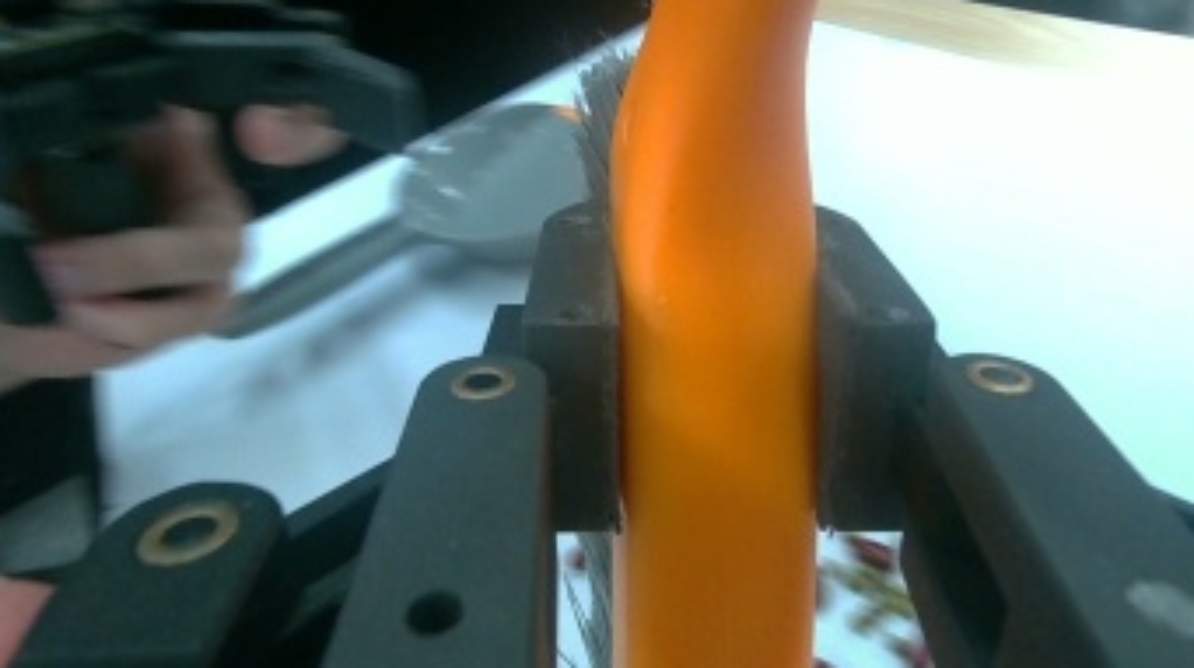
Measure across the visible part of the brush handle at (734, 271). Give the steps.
Physical size ~ 2.1 cm
Edge pixels: (619, 264), (815, 277)
Size in pixels = sqrt((815 - 619)**2 + (277 - 264)**2) = 196 px
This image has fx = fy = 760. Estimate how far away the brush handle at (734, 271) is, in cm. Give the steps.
Distance from the camera = focal length * physical size / size in pixels = 760 * 2.1 / 196 = 8.1 cm
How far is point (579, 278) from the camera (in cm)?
8.6
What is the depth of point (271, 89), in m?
0.221
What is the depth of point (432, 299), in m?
0.391
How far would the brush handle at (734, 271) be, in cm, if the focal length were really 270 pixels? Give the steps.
Distance from the camera = focal length * physical size / size in pixels = 270 * 2.1 / 196 = 2.9 cm
